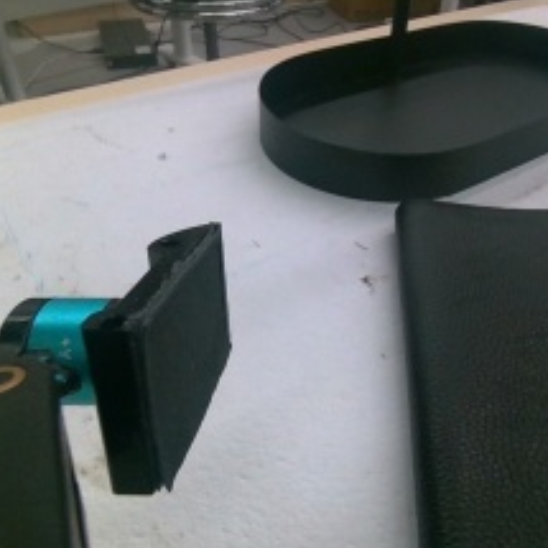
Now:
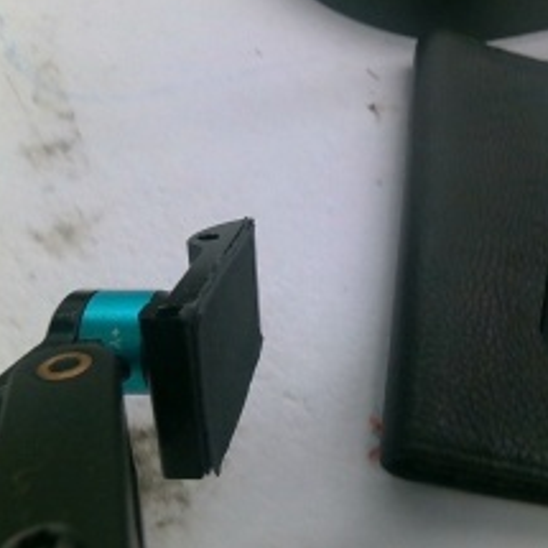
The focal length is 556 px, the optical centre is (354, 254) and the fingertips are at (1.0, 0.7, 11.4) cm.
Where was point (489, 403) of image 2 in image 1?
out of view
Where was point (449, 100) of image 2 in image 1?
[434, 266]
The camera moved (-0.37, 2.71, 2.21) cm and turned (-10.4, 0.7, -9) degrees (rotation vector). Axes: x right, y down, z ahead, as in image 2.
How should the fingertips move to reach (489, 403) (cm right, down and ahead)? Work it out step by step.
Match in image 1: out of view, so can't triangulate
Depth by eye ≈ 13.7 cm
Right of the camera = (x − centre x) × depth / focal length = (489 − 354) × 13.7 / 556 = 3.3 cm
Down from the camera = (y − centre y) × depth / focal length = (403 − 254) × 13.7 / 556 = 3.7 cm
Offset = (right, down, depth) − fingertips = (3.3, 3.7, 13.7) − (1.0, 0.7, 11.4) = (2.3, 3.0, 2.3) cm
Would closing now pinch that exact spot? no
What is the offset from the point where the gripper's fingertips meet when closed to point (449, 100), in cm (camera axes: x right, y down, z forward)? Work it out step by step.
Match in image 1: (434, 266)
Lens distortion: small
Without the rotation = (434, 266) rotated by (10.4, -0.7, 9) degrees = (433, 177)
Parallax in y = 177 − 100 = 77 px
Pixels from centre = 177 − 254 = -77 px
Depth = (focal length × move down − pixels from centre × move ahead) / parallax = (556 × 2.71 − (-77) × 2.21) / 77 = (1506.76 − (-170.17)) / 77 = 1676.93 / 77 = 21.8 cm
Right of the camera = (x − centre x) × depth / focal length = (449 − 354) × 21.8 / 556 = 3.7 cm
Down from the camera = (y − centre y) × depth / focal length = (100 − 254) × 21.8 / 556 = -6.0 cm
Offset = (right, down, depth) − fingertips = (3.7, -6.0, 21.8) − (1.0, 0.7, 11.4) = (2.7, -6.7, 10.4) cm
Would closing now pinch that exact spot? no
